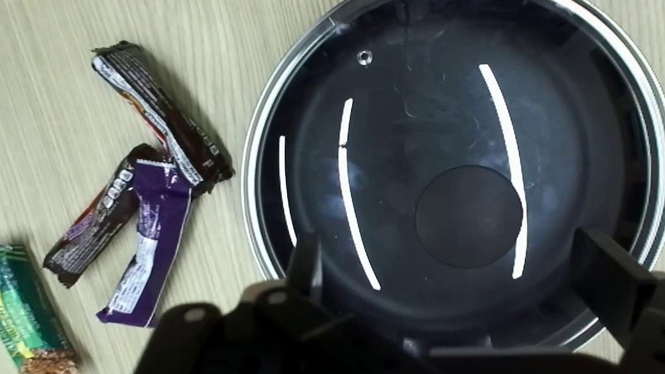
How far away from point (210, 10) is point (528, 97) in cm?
24.4

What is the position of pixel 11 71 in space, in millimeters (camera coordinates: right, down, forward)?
(-248, -89, 377)

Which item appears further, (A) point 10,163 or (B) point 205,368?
(A) point 10,163

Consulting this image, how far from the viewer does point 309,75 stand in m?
0.322

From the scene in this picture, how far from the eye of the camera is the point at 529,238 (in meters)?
0.360

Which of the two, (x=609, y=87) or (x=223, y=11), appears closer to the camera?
(x=609, y=87)

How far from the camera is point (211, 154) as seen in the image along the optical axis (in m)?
0.359

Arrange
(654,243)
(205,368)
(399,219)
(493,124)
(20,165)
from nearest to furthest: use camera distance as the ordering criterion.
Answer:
(205,368) → (654,243) → (493,124) → (399,219) → (20,165)

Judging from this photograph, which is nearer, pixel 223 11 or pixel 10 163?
pixel 223 11

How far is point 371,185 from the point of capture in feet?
1.196

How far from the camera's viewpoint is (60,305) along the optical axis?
1.364ft

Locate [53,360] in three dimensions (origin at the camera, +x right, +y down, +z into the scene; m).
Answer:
(-0.234, 0.146, 0.404)

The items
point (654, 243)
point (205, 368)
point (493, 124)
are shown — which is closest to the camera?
point (205, 368)

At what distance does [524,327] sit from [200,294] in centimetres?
26.6

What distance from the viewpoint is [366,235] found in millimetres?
373

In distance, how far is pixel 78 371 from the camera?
1.358ft

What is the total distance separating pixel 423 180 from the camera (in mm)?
359

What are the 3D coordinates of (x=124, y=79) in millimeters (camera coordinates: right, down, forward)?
(-146, -75, 338)

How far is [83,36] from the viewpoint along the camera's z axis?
366 mm

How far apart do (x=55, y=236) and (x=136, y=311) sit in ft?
0.316

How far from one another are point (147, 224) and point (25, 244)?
0.417ft

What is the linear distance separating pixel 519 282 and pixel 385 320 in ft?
0.368

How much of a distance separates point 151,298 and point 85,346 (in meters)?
0.097
